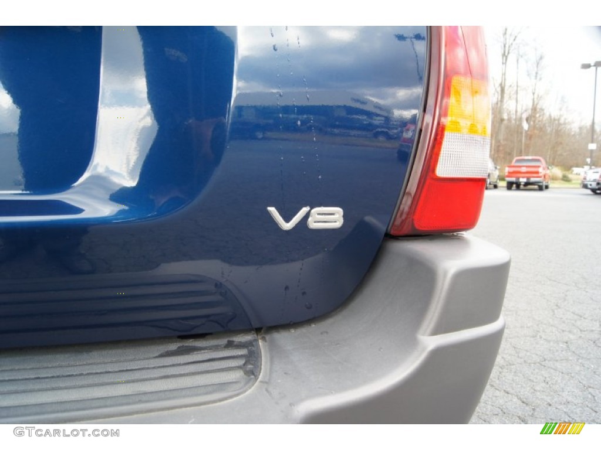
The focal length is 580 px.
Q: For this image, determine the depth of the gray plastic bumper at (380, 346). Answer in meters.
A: Looks like 0.868 m.
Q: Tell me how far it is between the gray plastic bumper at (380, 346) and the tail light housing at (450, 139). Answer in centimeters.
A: ~33.2 cm
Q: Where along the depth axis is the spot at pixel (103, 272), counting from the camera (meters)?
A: The spot at pixel (103, 272) sits about 0.825 m away.
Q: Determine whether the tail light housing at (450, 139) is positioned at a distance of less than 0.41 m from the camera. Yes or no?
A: no
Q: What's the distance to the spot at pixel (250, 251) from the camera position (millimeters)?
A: I'd say 880 mm.
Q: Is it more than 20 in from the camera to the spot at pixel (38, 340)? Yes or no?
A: yes
